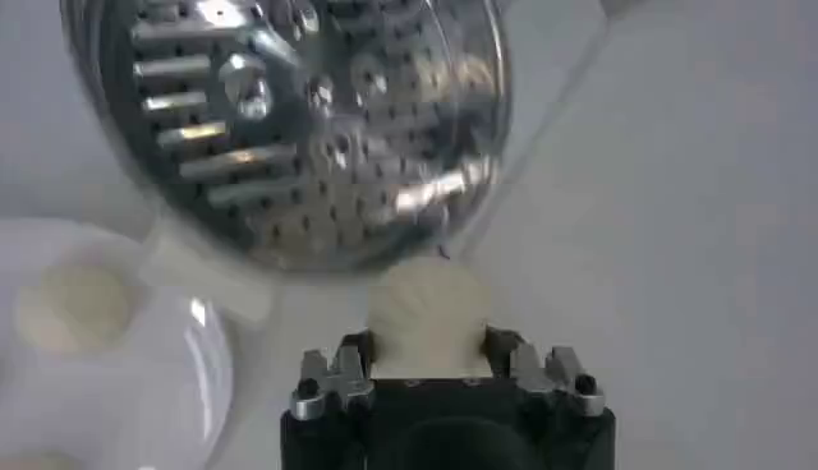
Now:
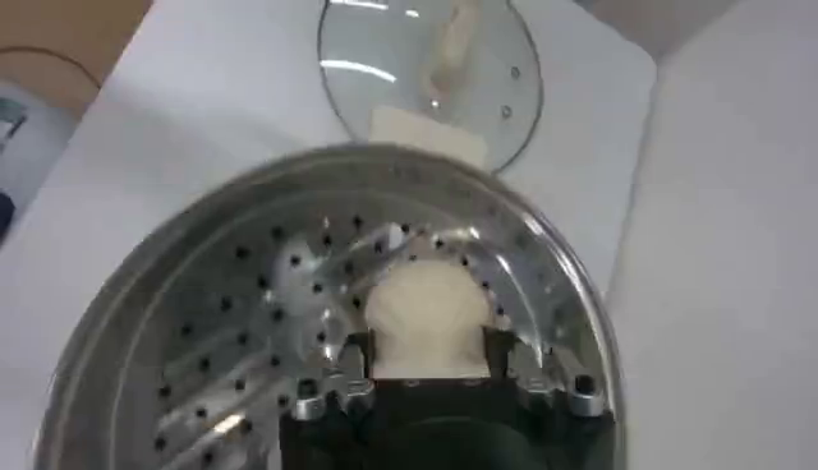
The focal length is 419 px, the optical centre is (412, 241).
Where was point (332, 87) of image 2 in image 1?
out of view
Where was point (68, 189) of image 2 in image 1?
out of view
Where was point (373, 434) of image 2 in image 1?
on the gripper
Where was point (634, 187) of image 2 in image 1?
[552, 89]
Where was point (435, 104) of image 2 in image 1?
out of view
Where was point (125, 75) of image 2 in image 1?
out of view
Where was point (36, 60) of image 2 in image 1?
out of view
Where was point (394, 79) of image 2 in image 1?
out of view
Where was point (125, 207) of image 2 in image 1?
out of view
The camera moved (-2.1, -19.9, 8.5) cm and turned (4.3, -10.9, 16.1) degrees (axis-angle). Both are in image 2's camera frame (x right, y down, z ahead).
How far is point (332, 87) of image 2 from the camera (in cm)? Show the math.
In image 1: out of view, so can't triangulate
Depth ≈ 45.9 cm
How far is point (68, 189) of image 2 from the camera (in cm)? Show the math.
In image 1: out of view, so can't triangulate
Depth ≈ 36.9 cm
